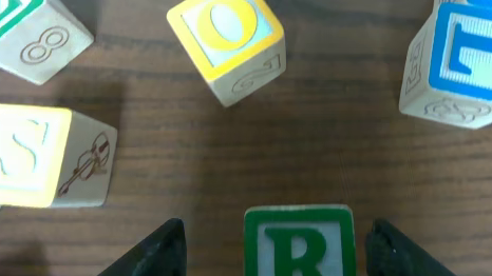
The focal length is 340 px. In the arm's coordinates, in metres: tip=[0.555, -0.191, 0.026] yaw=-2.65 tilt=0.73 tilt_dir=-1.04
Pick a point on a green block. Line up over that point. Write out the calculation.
Green block: pixel (300, 243)
Where the gripper would land: (270, 239)
Offset right in the image ~ 0.008 m
Offset up in the image ~ -0.001 m
Image right, in the arm's axes = (cos(yaw), sin(yaw)) = (cos(-2.65), sin(-2.65)) = (-0.882, -0.472)
Image up, in the arm's axes = (-sin(yaw), cos(yaw)) = (0.472, -0.882)
Move = offset right * image right + offset up * image up = 0.008 * (-0.882, -0.472) + (-0.001) * (0.472, -0.882) = (-0.008, -0.003) m
Goal = tip + move = (0.555, -0.191) + (-0.008, -0.003) = (0.547, -0.194) m
Length of the move = sqrt((-0.008)**2 + (-0.003)**2) = 0.009 m
Lined up before the move (within 0.02 m)? 0.009 < 0.02, so yes
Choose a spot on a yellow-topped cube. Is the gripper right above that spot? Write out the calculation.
Yellow-topped cube: pixel (225, 23)
Where the gripper would land: (270, 239)
Offset right in the image ~ -0.015 m
Offset up in the image ~ 0.065 m
Image right, in the arm's axes = (cos(yaw), sin(yaw)) = (cos(-2.65), sin(-2.65)) = (-0.882, -0.472)
Image up, in the arm's axes = (-sin(yaw), cos(yaw)) = (0.472, -0.882)
Move = offset right * image right + offset up * image up = -0.015 * (-0.882, -0.472) + 0.065 * (0.472, -0.882) = (0.044, -0.050) m
Goal = tip + move = (0.555, -0.191) + (0.044, -0.050) = (0.599, -0.241) m
Length of the move = sqrt(0.044**2 + (-0.050)**2) = 0.067 m
Lined up (within 0.02 m)? 0.067 >= 0.02, so no
